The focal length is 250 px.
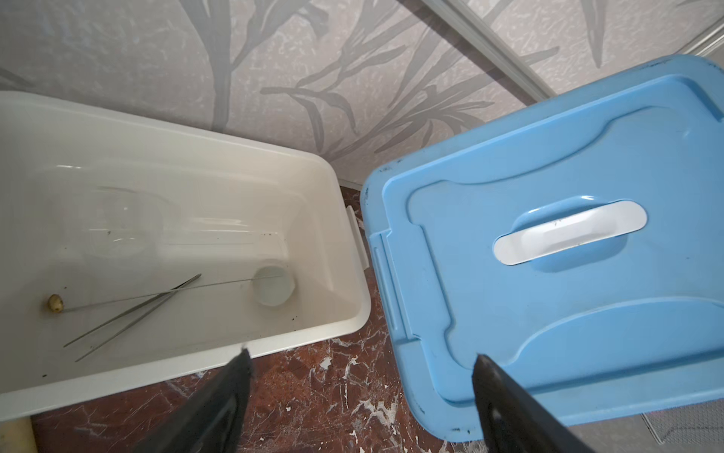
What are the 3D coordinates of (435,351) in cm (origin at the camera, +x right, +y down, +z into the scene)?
(5.5, 8.6, 18.6)

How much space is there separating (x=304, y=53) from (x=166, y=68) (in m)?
0.22

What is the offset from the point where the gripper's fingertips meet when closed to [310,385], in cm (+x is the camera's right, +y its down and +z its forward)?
(-7.4, 17.4, 28.6)

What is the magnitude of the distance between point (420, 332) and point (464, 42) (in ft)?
1.60

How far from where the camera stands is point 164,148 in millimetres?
287

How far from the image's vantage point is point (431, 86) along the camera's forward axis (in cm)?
51.7

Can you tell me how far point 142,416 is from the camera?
278 mm

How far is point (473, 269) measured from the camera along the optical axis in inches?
7.66

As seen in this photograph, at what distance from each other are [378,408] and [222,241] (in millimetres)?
360

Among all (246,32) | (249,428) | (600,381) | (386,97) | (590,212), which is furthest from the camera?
(386,97)

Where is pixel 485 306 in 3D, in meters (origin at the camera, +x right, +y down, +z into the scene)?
(0.091, 0.055, 0.185)

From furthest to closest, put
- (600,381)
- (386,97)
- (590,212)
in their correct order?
(386,97), (590,212), (600,381)

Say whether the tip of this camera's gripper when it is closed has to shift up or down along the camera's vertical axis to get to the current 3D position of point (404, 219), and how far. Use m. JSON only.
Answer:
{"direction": "up", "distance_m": 0.055}

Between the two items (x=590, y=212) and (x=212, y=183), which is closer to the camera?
(x=590, y=212)

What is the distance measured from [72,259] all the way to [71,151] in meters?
0.13

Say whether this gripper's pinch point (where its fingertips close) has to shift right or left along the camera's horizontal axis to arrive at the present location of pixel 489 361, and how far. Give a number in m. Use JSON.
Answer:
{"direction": "right", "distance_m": 0.044}

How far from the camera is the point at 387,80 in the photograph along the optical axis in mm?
489

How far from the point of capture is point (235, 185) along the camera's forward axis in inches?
14.14

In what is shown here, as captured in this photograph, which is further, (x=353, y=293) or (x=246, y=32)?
(x=246, y=32)

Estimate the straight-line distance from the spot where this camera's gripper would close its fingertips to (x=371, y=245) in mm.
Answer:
130

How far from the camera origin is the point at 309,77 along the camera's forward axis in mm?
458

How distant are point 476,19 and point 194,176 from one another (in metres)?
0.47

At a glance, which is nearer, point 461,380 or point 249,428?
point 461,380

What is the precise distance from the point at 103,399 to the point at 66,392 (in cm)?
17.3

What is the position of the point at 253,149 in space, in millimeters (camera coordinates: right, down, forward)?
(-136, -90, 324)

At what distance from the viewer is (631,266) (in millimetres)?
167

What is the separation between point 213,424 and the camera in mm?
73
